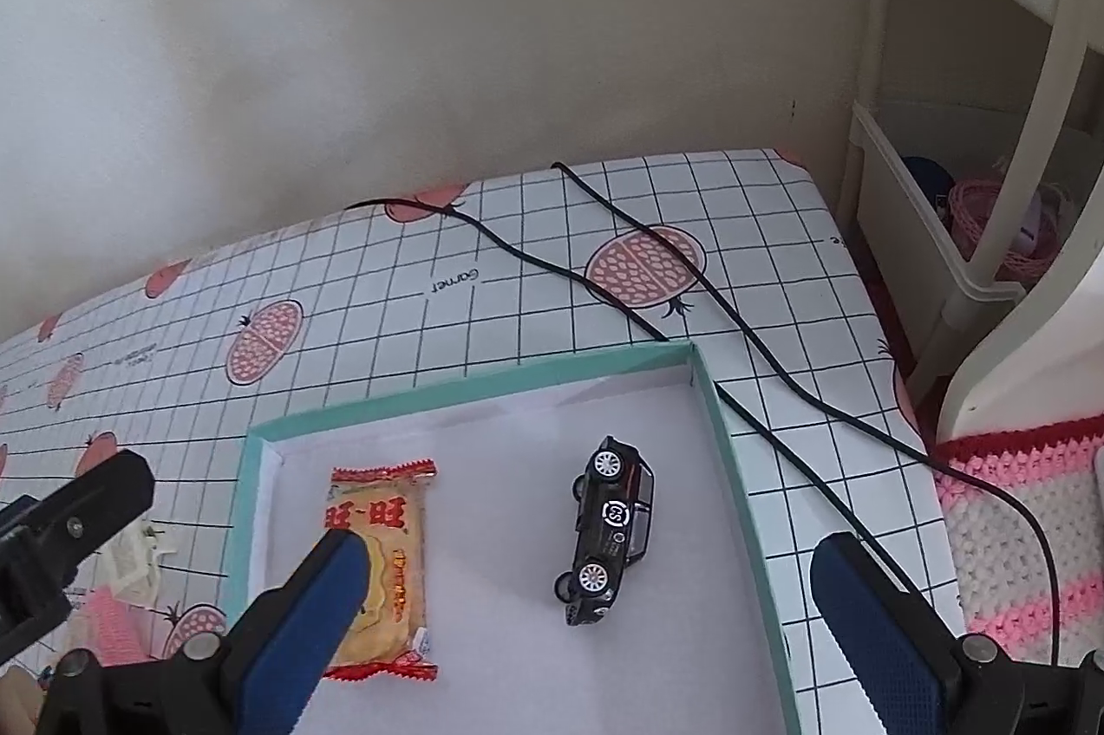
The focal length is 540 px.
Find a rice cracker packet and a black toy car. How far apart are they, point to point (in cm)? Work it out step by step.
Rice cracker packet: at (375, 503), depth ≈ 21.2 cm
Black toy car: at (611, 491), depth ≈ 19.7 cm
Offset across the image ≈ 10.0 cm
Depth offset = 21.2 − 19.7 = 1.5 cm
Straight-line distance = √(offset across the image² + depth offset²) = √(10.0² + 1.5²) = 10.1 cm
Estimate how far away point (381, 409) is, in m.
0.245
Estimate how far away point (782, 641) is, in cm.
15.9
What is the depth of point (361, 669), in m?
0.177
